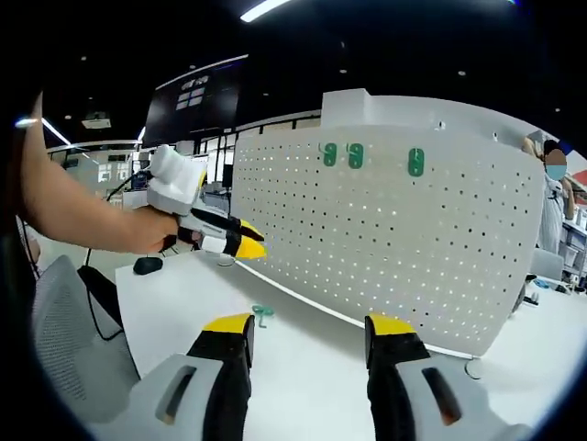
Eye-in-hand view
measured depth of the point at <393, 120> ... 234.5 cm
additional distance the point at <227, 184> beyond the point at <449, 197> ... 249.0 cm
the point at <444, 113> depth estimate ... 184.9 cm
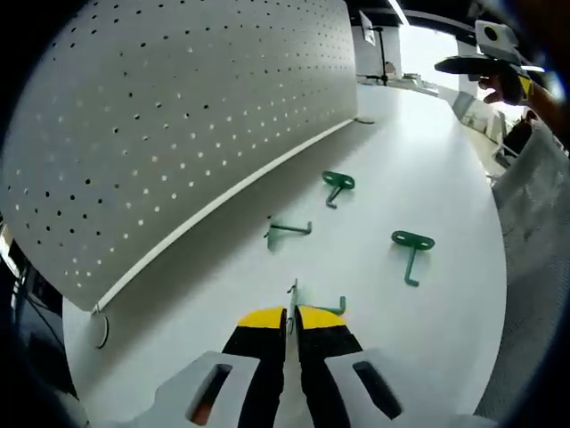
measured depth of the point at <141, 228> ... 17.0 cm
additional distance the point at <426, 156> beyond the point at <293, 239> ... 8.7 cm
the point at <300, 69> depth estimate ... 24.7 cm
